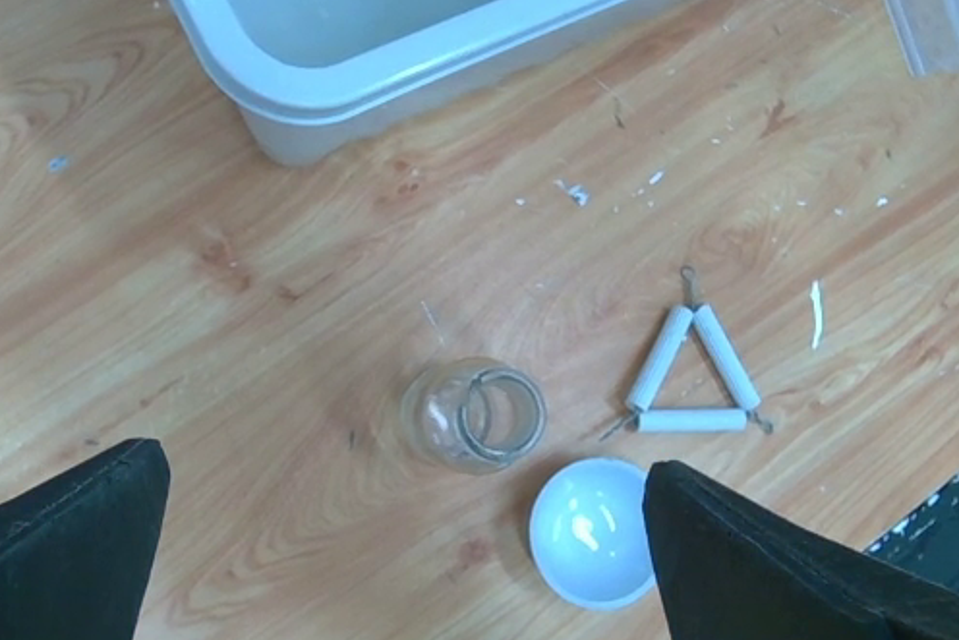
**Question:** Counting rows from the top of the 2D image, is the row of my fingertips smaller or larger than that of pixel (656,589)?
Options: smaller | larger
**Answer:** smaller

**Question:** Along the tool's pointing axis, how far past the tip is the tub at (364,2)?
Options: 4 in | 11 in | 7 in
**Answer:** 11 in

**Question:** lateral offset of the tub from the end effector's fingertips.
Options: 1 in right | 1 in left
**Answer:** 1 in left

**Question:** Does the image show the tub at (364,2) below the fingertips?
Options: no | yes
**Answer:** no

